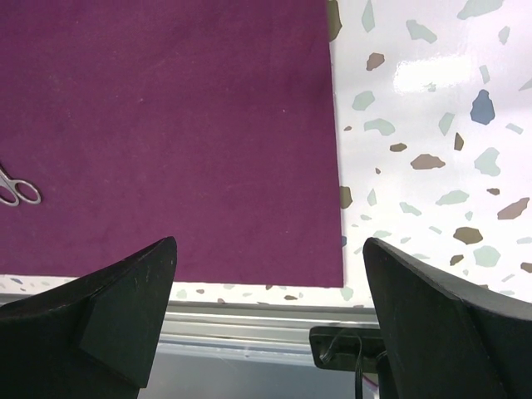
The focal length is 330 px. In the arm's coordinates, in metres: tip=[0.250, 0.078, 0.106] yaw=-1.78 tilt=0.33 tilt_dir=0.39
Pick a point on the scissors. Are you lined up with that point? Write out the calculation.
Scissors: at (12, 184)
Spot straight below the gripper: (297, 152)
Gap right in the picture: about -0.262 m
Gap up in the picture: about -0.055 m
Picture right, in the arm's axes = (cos(yaw), sin(yaw)) = (cos(-1.78), sin(-1.78)) = (-0.208, -0.978)
Picture up, in the arm's axes = (-sin(yaw), cos(yaw)) = (0.978, -0.208)
Move = gap right * picture right + gap up * picture up = -0.262 * (-0.208, -0.978) + (-0.055) * (0.978, -0.208) = (0.001, 0.268) m
New position = tip + move = (0.250, 0.078) + (0.001, 0.268) = (0.251, 0.346) m
Length of the move = sqrt(0.001^2 + 0.268^2) = 0.268 m
Lined up (within 0.02 m)? 0.268 >= 0.02, so no
